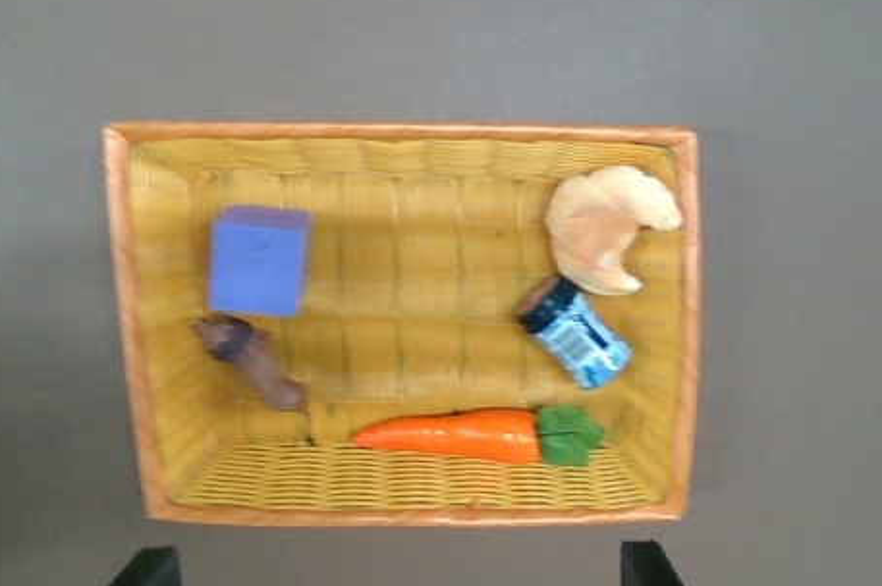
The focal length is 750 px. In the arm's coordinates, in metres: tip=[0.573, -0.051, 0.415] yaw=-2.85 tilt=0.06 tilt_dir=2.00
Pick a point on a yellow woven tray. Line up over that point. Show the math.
Yellow woven tray: pixel (431, 241)
Where the gripper would land: (429, 265)
Gap right in the image ≈ 0.001 m
Gap up in the image ≈ 0.018 m
Image right, in the arm's axes = (cos(yaw), sin(yaw)) = (cos(-2.85), sin(-2.85)) = (-0.958, -0.287)
Image up, in the arm's axes = (-sin(yaw), cos(yaw)) = (0.287, -0.958)
Move = gap right × image right + gap up × image up = 0.001 × (-0.958, -0.287) + 0.018 × (0.287, -0.958) = (0.004, -0.018) m
New position = tip + move = (0.573, -0.051) + (0.004, -0.018) = (0.577, -0.069) m
Distance to move = √(0.004² + (-0.018)²) = 0.018 m
Lined up before moving (within 0.02 m)? 0.018 < 0.02, so yes
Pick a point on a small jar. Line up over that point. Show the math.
Small jar: pixel (554, 309)
Where the gripper would land: (429, 265)
Gap right in the image ≈ 0.091 m
Gap up in the image ≈ -0.028 m
Image right, in the arm's axes = (cos(yaw), sin(yaw)) = (cos(-2.85), sin(-2.85)) = (-0.958, -0.287)
Image up, in the arm's axes = (-sin(yaw), cos(yaw)) = (0.287, -0.958)
Move = gap right × image right + gap up × image up = 0.091 × (-0.958, -0.287) + (-0.028) × (0.287, -0.958) = (-0.095, 0.001) m
New position = tip + move = (0.573, -0.051) + (-0.095, 0.001) = (0.478, -0.050) m
Distance to move = √((-0.095)² + 0.001²) = 0.095 m
Lined up before moving (within 0.02 m)? 0.095 ≥ 0.02, so no
